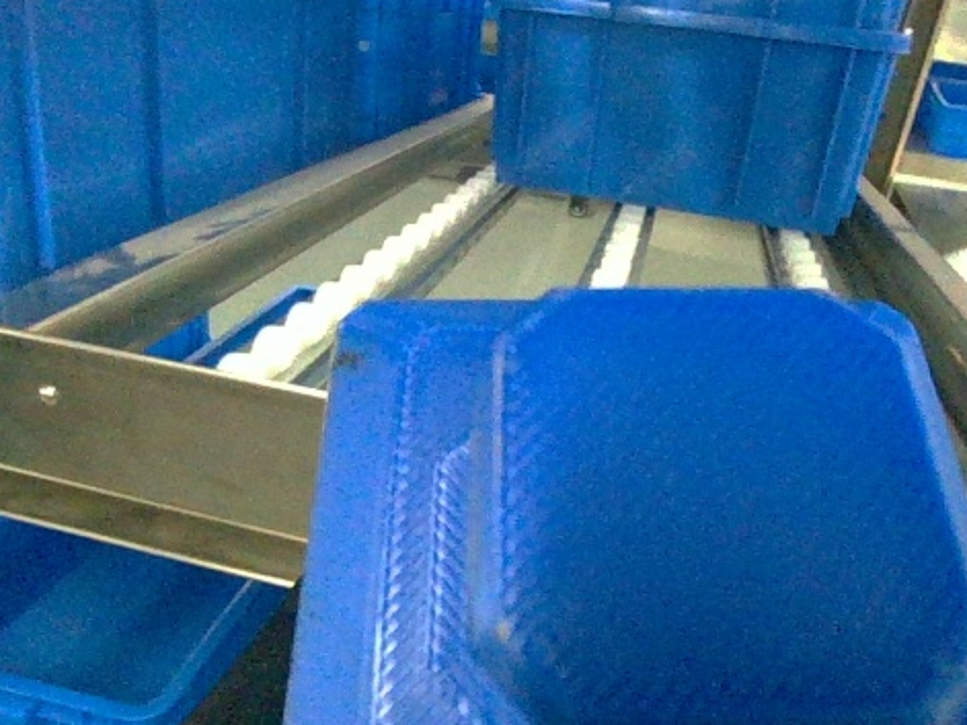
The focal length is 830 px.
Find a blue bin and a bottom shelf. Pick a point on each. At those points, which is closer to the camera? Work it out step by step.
Blue bin: at (705, 42), depth ≈ 68.1 cm
Bottom shelf: at (70, 434), depth ≈ 35.2 cm
Compare the depths: 35.2 < 68.1
Answer: bottom shelf
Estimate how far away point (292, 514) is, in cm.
33.7
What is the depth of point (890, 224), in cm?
66.5
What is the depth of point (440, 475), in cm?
7.3
